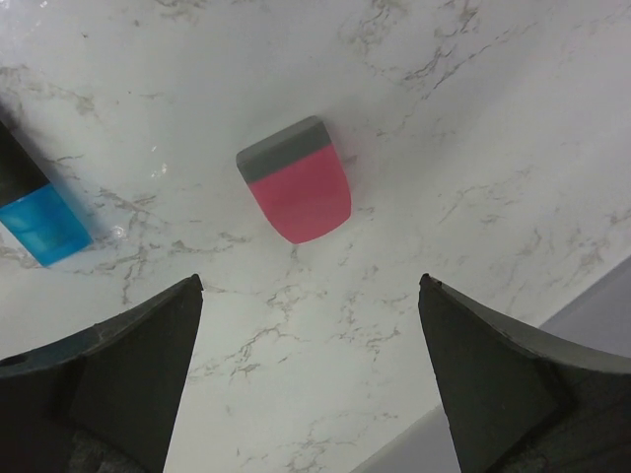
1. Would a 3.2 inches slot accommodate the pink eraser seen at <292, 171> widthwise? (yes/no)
yes
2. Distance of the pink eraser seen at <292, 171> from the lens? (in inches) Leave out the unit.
7
